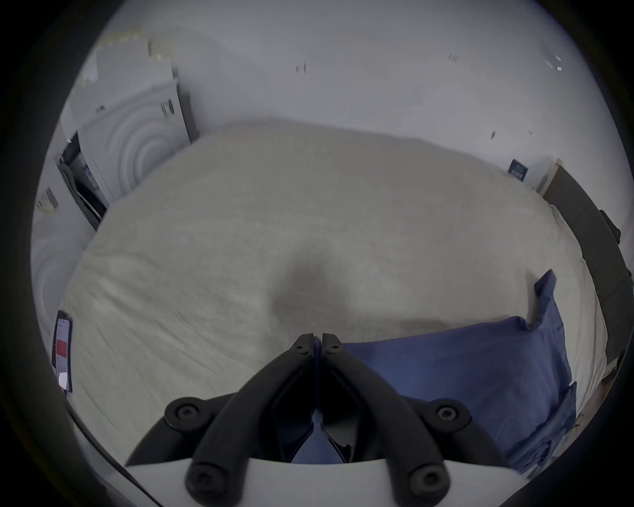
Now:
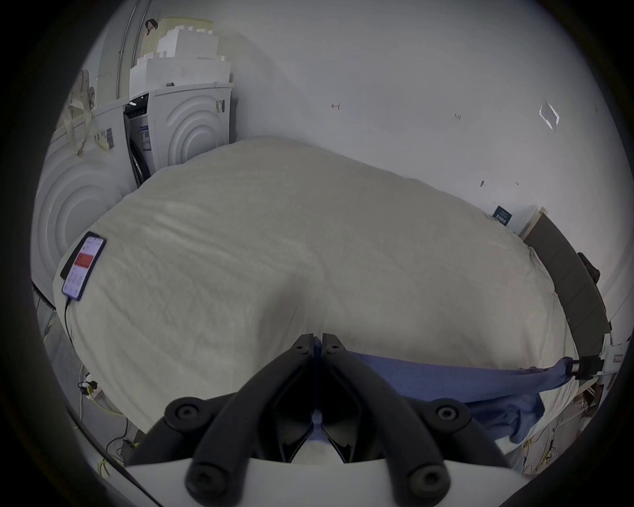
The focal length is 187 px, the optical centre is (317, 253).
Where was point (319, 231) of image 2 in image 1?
[287, 260]
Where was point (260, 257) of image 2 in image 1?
[202, 332]
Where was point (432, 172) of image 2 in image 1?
[433, 127]
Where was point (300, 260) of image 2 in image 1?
[259, 328]
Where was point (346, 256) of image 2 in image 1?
[335, 301]
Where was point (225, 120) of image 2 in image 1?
[178, 121]
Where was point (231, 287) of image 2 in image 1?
[177, 384]
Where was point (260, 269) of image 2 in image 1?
[205, 353]
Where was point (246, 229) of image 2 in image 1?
[183, 281]
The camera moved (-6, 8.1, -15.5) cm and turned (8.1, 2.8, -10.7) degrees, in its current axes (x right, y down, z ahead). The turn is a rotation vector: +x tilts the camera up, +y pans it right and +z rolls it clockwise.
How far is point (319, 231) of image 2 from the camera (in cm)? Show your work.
Same point in image 1: (287, 260)
Lens distortion: small
Corrected for the turn = (287, 260) rotated by (-8.1, -2.8, 10.7) degrees = (274, 280)
Parallax in y = 280 − 231 = 49 px
Pixels from centre = 280 − 253 = 27 px
Depth = (focal length × move down − pixels from centre × move ahead) / parallax = (187 × 8.1 − 27 × (-15.5)) / 49 = (1514.7 − (-418.5)) / 49 = 1933.2 / 49 = 39.5 cm
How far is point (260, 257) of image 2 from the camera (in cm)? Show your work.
Same point in image 1: (202, 332)
Lens distortion: too large to triangulate
Estimated depth ≈ 31.5 cm
